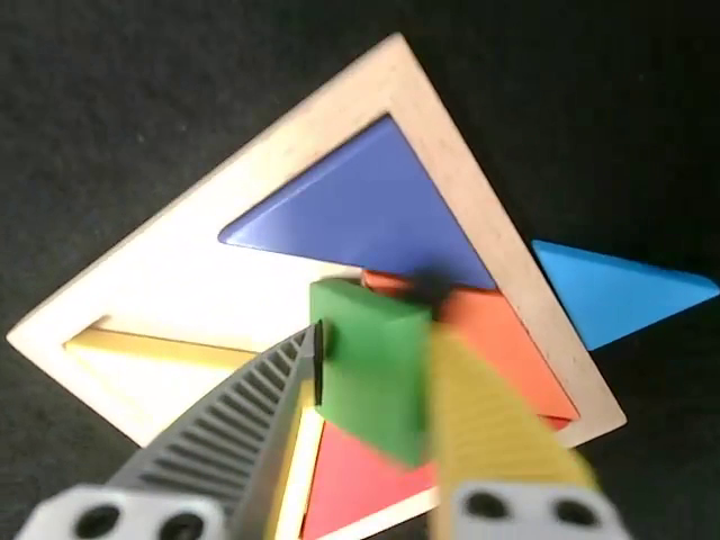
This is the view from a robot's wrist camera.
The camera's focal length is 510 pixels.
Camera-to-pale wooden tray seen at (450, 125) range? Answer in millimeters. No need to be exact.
About 101 millimetres.
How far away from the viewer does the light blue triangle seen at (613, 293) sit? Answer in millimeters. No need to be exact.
About 121 millimetres.
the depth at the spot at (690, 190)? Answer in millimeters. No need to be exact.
About 116 millimetres.
